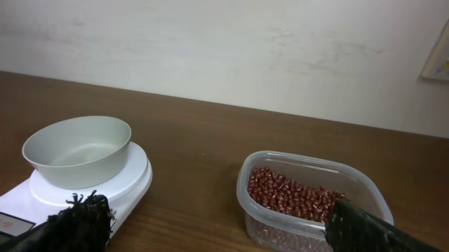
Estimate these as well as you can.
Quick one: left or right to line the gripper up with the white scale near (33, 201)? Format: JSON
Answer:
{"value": "left"}
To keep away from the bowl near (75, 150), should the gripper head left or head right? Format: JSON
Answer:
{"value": "right"}
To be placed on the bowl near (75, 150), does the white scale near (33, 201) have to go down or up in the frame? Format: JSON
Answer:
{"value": "up"}
